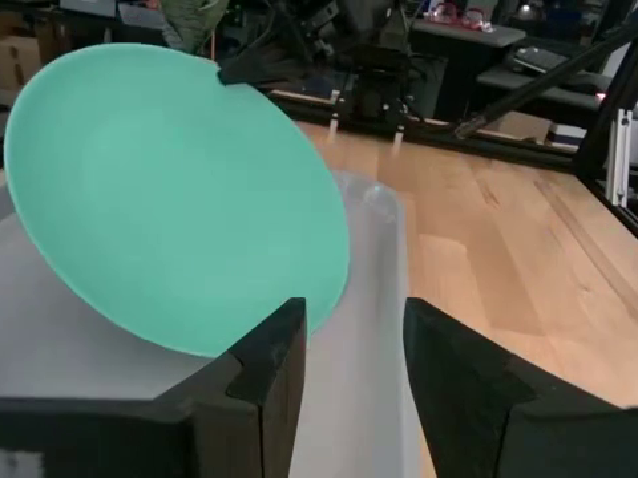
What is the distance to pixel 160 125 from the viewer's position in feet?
1.04

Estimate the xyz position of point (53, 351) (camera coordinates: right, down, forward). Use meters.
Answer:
(-0.159, 0.067, 0.253)

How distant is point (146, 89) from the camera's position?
1.022 ft

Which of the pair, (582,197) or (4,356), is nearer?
(4,356)

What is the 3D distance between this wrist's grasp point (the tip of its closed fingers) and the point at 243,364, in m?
0.04

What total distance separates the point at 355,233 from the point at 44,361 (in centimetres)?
29.5

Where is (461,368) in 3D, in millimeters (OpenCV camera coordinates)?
(23, 21, 69)

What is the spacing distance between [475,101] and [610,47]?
643mm

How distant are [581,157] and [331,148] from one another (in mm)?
451

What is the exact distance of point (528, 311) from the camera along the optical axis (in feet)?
1.26

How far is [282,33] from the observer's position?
14.80 inches

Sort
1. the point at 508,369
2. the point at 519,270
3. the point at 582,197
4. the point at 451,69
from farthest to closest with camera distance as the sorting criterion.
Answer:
1. the point at 451,69
2. the point at 582,197
3. the point at 519,270
4. the point at 508,369

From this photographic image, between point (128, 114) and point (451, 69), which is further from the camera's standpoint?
point (451, 69)

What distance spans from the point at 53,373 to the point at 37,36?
10.093 ft

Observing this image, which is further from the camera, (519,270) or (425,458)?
(519,270)

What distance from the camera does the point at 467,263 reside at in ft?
1.44

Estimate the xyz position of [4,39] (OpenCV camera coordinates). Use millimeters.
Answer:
(-1933, -1231, 2608)

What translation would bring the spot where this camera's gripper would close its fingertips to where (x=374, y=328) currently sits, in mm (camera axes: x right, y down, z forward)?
(33, 48, 216)

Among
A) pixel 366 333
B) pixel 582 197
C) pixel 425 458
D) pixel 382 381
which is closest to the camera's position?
pixel 425 458

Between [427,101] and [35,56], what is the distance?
2.54 meters

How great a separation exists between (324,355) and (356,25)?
27.7cm

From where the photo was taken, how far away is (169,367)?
0.848 ft

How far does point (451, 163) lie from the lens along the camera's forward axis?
2.341 feet

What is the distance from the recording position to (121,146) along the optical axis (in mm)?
290

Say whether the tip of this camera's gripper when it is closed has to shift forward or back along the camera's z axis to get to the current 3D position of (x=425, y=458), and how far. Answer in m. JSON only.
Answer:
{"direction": "forward", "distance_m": 0.123}

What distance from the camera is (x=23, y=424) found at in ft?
0.11

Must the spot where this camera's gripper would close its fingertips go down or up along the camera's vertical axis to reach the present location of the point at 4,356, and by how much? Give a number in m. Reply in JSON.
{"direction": "down", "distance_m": 0.048}
